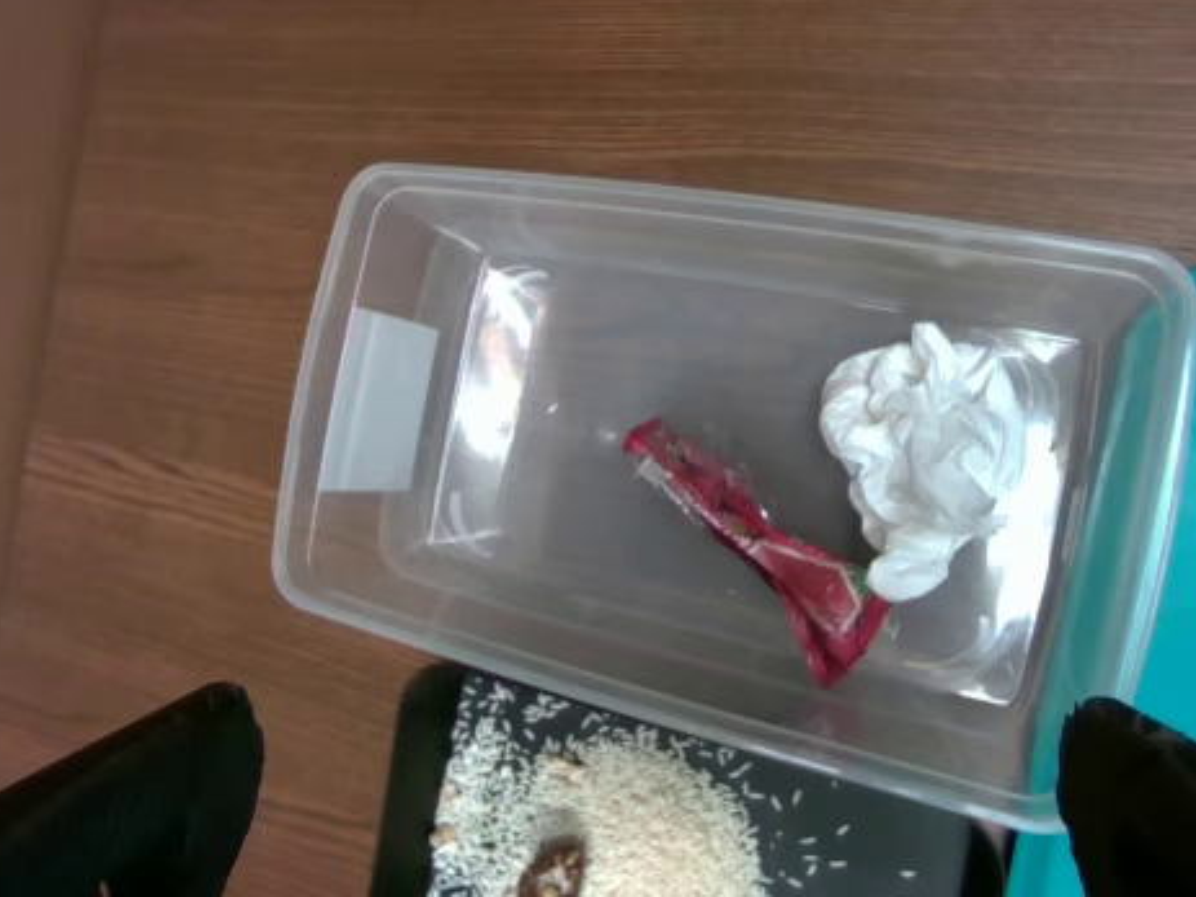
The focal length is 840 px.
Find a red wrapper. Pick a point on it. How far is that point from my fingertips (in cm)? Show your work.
Where the fingertips would meet: at (656, 731), depth: about 9.5 cm
Red wrapper: at (835, 613), depth: about 35.3 cm
Forward = object depth - fingertip depth = 35.3 - 9.5 = 25.8 cm
Right of the fingertips: about 7.3 cm
Down from the fingertips: about 4.2 cm
Distance = sqrt(forward^2 + right^2 + down^2) = sqrt(25.8^2 + 7.3^2 + 4.2^2) = 27.1 cm
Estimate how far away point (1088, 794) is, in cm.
9.0
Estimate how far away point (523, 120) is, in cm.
44.5
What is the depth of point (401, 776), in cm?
42.7
